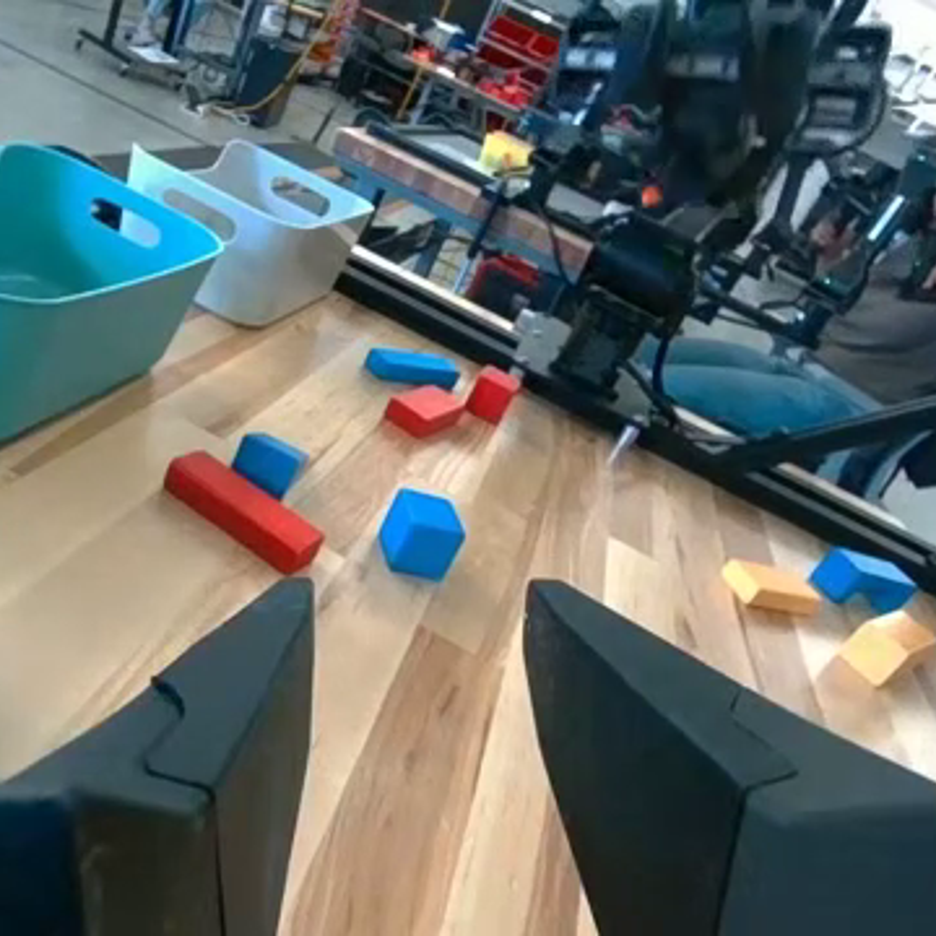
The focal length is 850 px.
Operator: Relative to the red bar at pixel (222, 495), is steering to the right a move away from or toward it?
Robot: away from
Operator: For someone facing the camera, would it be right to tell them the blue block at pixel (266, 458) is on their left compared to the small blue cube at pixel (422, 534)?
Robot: no
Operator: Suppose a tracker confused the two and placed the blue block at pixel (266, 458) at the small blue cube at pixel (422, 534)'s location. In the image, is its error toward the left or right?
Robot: right
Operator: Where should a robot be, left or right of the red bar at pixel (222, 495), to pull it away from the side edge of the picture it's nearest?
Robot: right
